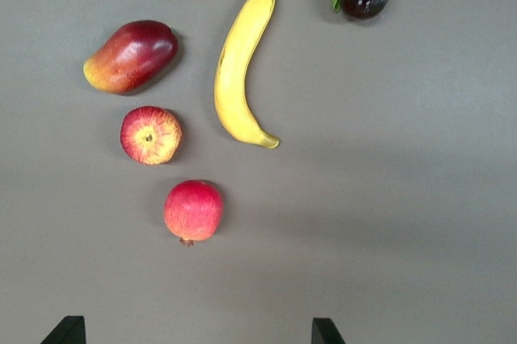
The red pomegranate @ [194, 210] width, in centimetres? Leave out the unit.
7.4
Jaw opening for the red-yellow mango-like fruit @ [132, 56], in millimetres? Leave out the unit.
64
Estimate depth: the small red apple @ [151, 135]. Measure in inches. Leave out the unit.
18.1
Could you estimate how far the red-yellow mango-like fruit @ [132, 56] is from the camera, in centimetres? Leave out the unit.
44.7
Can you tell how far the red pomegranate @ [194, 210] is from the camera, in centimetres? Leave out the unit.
47.8
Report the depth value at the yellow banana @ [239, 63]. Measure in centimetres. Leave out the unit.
46.0
